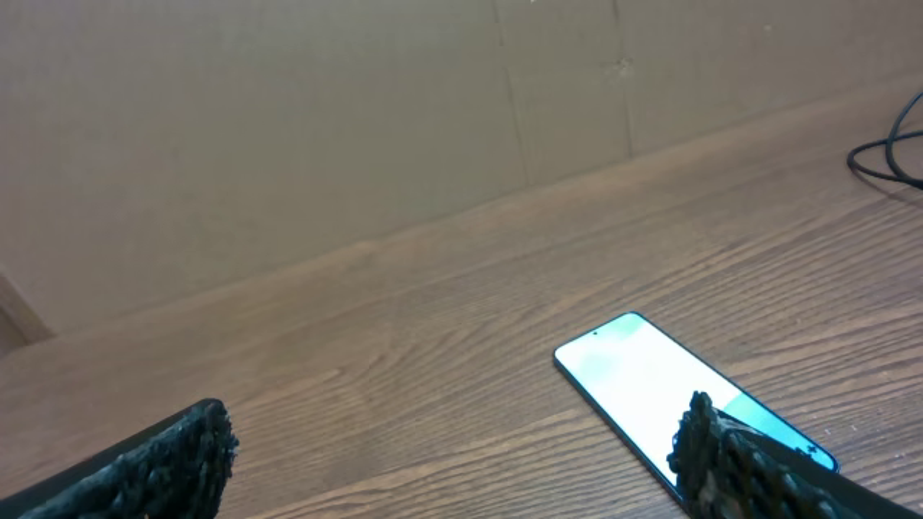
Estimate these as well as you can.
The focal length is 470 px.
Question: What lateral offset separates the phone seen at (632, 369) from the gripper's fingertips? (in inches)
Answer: Right 4.5 inches

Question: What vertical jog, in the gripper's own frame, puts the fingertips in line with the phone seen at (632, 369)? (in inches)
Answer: Down 5.1 inches

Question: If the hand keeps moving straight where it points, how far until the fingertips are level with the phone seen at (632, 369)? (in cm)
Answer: Roughly 17.7 centimetres

